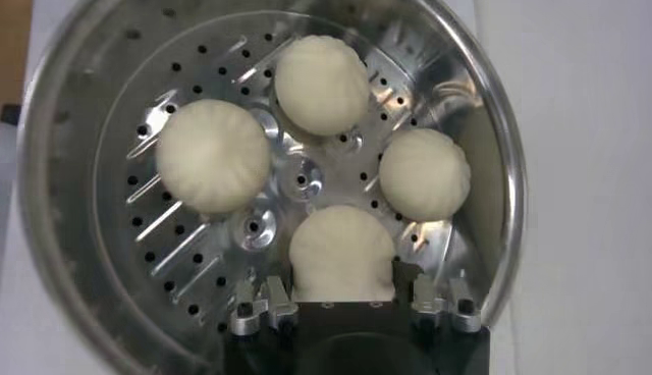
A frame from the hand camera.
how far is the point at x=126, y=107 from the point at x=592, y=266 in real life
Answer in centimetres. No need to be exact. 51 centimetres
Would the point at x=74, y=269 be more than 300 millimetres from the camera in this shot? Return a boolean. false
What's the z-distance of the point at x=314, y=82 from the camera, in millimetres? 230 millimetres
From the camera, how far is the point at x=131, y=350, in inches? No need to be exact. 7 inches
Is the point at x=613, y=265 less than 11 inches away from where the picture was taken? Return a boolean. false
